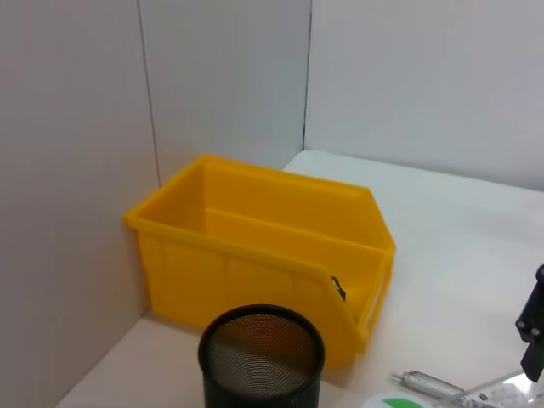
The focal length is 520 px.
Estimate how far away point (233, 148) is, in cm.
62.0
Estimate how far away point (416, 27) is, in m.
0.714
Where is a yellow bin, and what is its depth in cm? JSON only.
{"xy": [235, 234], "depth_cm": 56.7}
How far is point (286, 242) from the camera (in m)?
0.546
